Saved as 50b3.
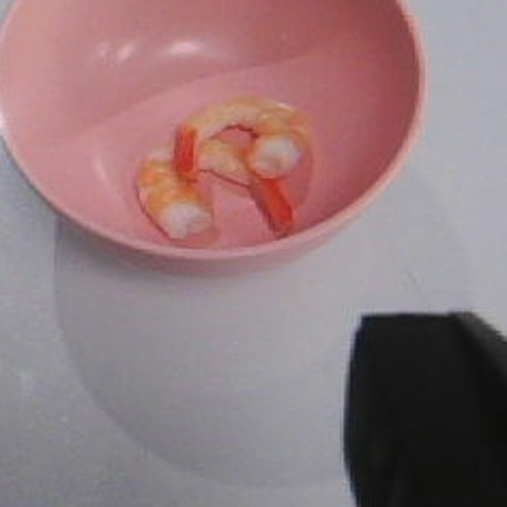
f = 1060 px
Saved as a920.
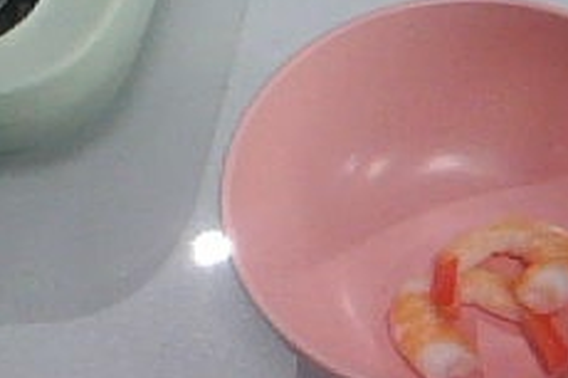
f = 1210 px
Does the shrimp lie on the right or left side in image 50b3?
left
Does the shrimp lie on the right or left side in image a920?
right
